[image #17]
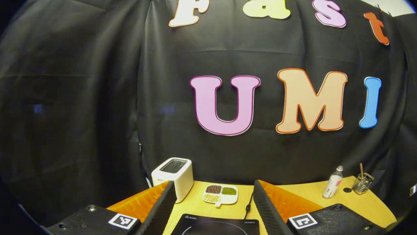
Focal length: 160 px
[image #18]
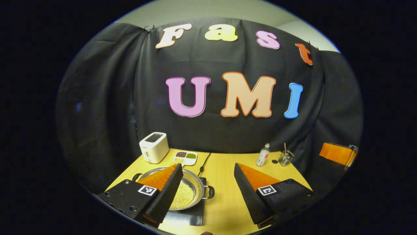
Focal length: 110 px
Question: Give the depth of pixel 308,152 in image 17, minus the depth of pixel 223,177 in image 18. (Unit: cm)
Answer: 10.5cm

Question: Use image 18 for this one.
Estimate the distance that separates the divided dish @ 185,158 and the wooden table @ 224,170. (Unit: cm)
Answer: 28.4cm

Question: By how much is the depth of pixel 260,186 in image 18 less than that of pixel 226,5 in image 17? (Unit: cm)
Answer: 54.5cm

